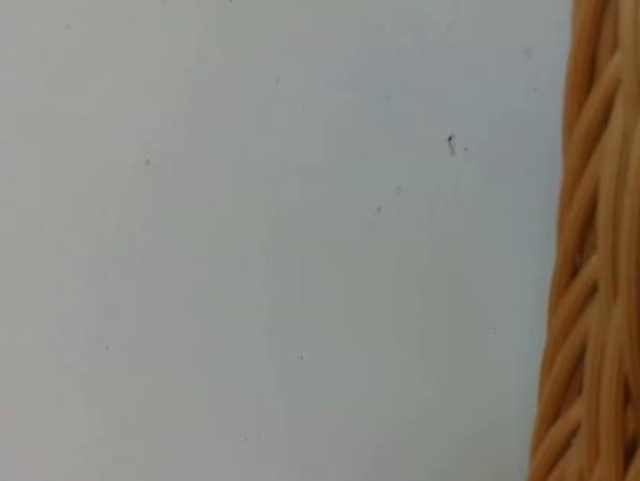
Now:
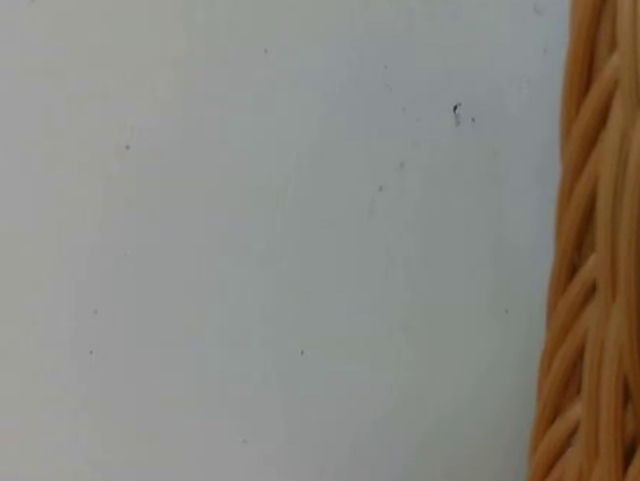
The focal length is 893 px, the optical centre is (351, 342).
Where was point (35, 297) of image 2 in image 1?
[74, 289]
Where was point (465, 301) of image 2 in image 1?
[475, 315]
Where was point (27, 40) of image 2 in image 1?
[79, 50]
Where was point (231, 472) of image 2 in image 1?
[248, 467]
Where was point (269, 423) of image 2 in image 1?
[285, 421]
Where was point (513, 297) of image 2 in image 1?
[521, 313]
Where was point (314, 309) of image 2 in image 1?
[332, 314]
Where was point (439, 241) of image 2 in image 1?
[452, 256]
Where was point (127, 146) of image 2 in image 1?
[166, 153]
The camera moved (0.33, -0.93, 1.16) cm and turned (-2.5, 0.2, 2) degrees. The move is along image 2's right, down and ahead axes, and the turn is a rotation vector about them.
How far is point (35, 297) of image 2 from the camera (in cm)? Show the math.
In image 1: (74, 289)
Lens distortion: small
Without the rotation = (74, 289) rotated by (2.5, -0.2, -2) degrees = (67, 260)
Parallax in y = 260 - 297 = -37 px
Pixels from centre = 260 - 342 = -82 px
Depth = (focal length * move down - pixels from centre * move ahead) / parallax = (893 * (-0.93) - (-82) * 1.16) / (-37) = (-830.49 - (-95.12)) / (-37) = -735.37 / (-37) = 19.9 cm
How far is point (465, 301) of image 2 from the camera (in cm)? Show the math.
In image 1: (475, 315)
Lens distortion: small
Without the rotation = (475, 315) rotated by (2.5, -0.2, -2) degrees = (470, 272)
Parallax in y = 272 - 301 = -29 px
Pixels from centre = 272 - 342 = -70 px
Depth = (focal length * move down - pixels from centre * move ahead) / parallax = (893 * (-0.93) - (-70) * 1.16) / (-29) = (-830.49 - (-81.2)) / (-29) = -749.29 / (-29) = 25.8 cm
